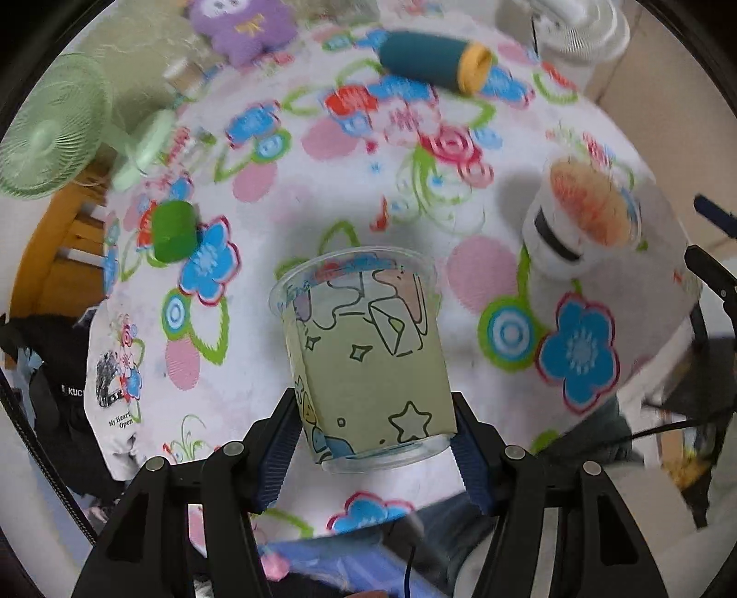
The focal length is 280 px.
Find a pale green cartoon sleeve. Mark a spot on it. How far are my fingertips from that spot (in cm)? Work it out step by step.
Where the fingertips would meet: at (371, 395), depth: about 13.1 cm
Pale green cartoon sleeve: at (369, 364), depth: about 8.6 cm
Ahead = object depth - fingertip depth = 8.6 - 13.1 = -4.5 cm
Right of the fingertips: about 0.0 cm
Down from the fingertips: about -2.2 cm
Straight-line distance = sqrt(ahead^2 + right^2 + down^2) = sqrt((-4.5)^2 + 0.0^2 + (-2.2)^2) = 5.0 cm
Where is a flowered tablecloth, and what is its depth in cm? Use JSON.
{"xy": [323, 193], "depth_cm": 22.9}
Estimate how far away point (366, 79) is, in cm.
23.5
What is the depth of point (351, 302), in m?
0.091
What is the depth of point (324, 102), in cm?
24.1
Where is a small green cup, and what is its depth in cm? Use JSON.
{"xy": [174, 232], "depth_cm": 21.1}
